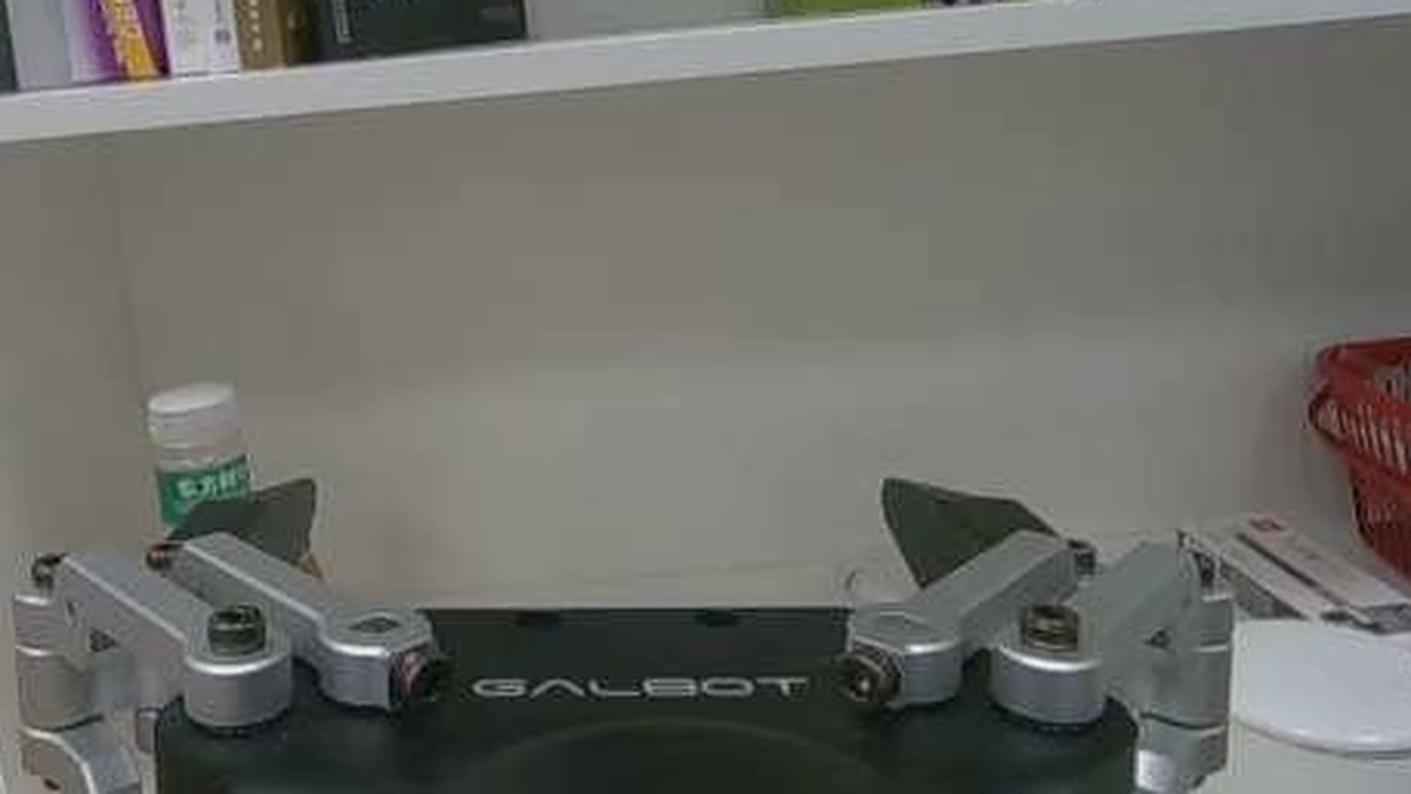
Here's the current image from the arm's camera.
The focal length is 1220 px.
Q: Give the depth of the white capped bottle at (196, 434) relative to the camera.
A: 53.4 cm.
